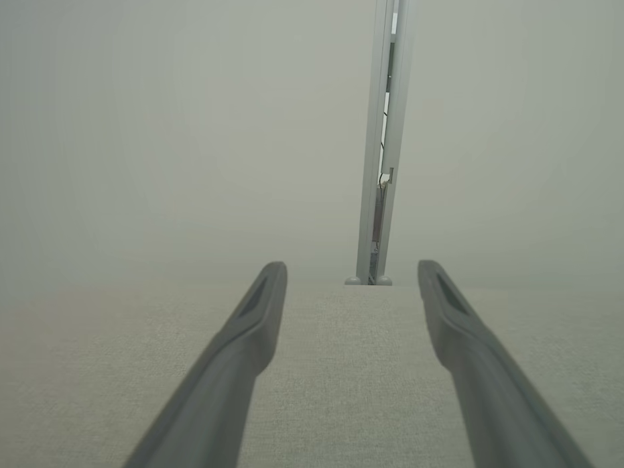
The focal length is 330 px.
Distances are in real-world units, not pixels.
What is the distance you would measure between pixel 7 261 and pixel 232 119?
621 millimetres

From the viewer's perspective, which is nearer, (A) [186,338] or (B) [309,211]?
(A) [186,338]

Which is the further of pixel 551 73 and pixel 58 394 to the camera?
pixel 551 73

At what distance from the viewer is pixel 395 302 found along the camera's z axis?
416 millimetres

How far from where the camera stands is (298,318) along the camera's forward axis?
0.381 metres

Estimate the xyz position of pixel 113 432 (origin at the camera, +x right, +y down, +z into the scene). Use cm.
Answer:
(-14.2, 14.3, 24.6)

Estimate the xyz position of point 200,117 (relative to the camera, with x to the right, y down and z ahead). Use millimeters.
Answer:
(-209, -223, 670)

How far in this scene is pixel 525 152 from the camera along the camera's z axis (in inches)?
25.25

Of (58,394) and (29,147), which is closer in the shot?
(58,394)

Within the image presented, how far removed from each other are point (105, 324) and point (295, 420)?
0.830 feet

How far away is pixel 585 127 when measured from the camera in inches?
23.98

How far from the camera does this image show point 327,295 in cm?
43.8

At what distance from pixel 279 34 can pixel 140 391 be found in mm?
594

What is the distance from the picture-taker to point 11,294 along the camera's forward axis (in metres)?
0.840

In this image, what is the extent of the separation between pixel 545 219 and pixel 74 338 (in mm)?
849

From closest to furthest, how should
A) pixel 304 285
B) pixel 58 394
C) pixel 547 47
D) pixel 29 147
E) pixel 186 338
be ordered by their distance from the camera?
pixel 58 394, pixel 186 338, pixel 304 285, pixel 547 47, pixel 29 147

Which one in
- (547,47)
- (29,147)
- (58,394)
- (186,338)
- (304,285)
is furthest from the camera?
(29,147)

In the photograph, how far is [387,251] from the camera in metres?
0.750

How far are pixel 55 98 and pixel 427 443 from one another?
83.0 cm

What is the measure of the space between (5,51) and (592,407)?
101.7 cm

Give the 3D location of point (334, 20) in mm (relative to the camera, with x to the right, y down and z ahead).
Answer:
(42, -382, 596)

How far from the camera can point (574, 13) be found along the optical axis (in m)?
0.550

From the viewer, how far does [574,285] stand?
721 millimetres
